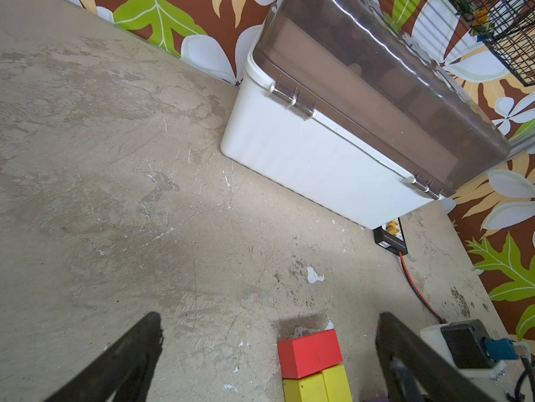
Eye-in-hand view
Please say if the yellow block located at (x=307, y=387) is on the left or right of the tool.
right

Is the red block located at (x=312, y=353) located on the left relative to the gripper in this image? True or false?
false

The brown lid located at (x=329, y=48) on the left side of the tool? True or false?
false

Report the yellow block located at (x=307, y=387)'s offset above or below the gripper's aim line in the gripper's own frame. [cm]
15.1 down

how far forward along the tool axis is the yellow block located at (x=307, y=387) relative to the finger tips
[cm] Digits only.
5.1

Vertical offset of the brown lid located at (x=329, y=48) w.r.t. gripper axis, tool frame. [cm]
11.1 up

